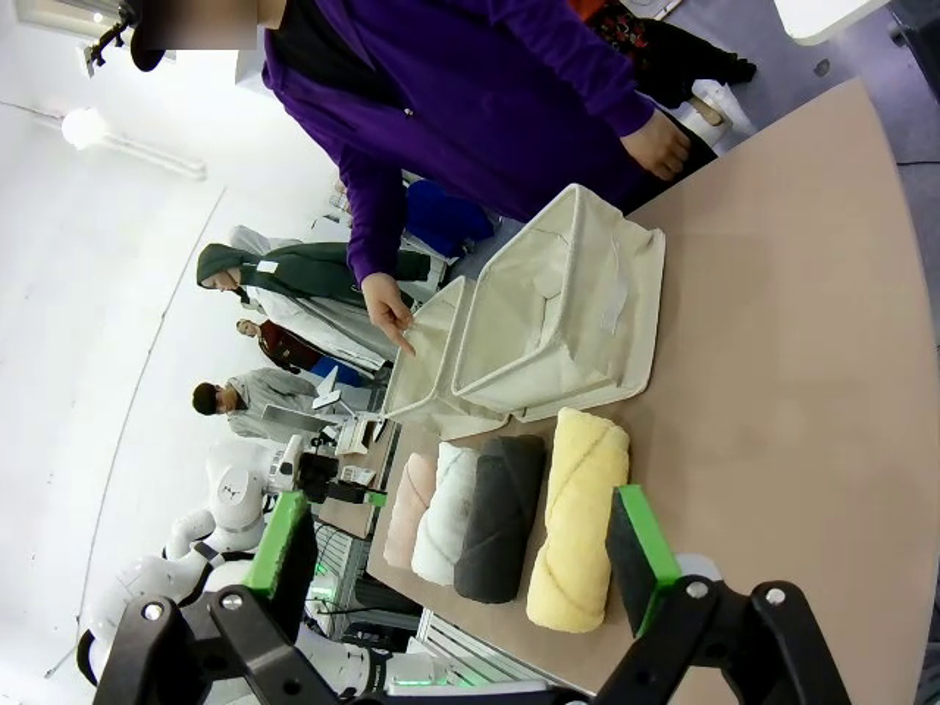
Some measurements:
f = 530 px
how far away is the dark grey towel at x=488, y=572 from the camera in this shot
61.5 cm
Determine the physical width of the dark grey towel at x=488, y=572.
7.6 cm
Depth estimate for the yellow towel at x=569, y=583, please.
46.5 cm
How much is the distance from the dark grey towel at x=488, y=572 to the yellow towel at x=569, y=583?
17.2 cm
Longest visible extent of the dark grey towel at x=488, y=572?
21.2 cm
